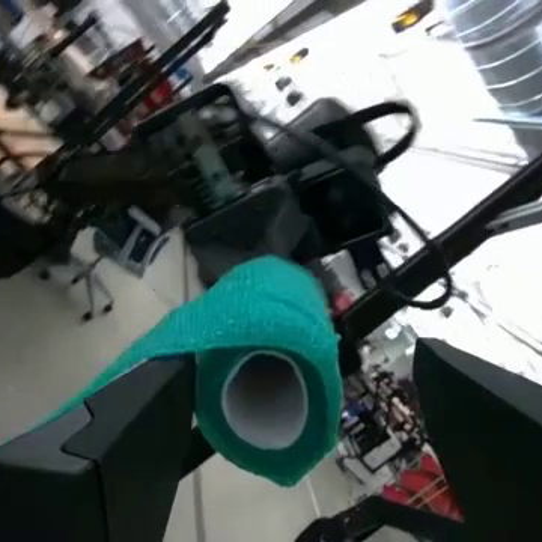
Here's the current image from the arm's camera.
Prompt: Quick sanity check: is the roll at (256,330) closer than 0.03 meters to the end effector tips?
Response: yep

